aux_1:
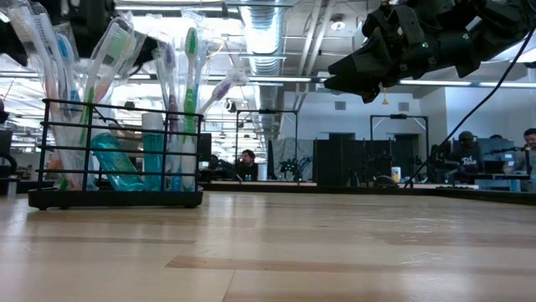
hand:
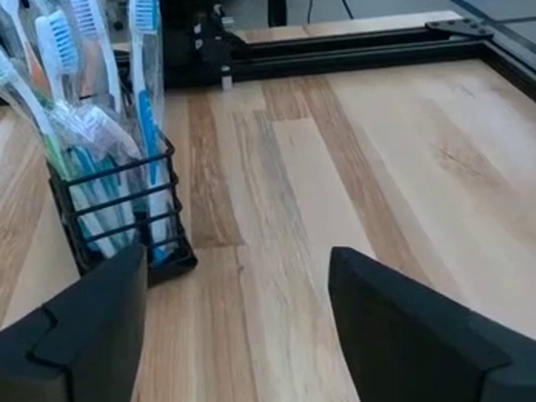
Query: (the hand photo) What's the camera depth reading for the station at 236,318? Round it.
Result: Maybe 13 inches.
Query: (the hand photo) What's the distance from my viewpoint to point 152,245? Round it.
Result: It's roughly 13 inches from the lens.
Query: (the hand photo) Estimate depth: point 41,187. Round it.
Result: It's about 17 inches away.
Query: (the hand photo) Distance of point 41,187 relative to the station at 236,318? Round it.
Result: Best guess: 9 inches.
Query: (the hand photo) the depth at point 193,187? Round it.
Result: Close to 17 inches.
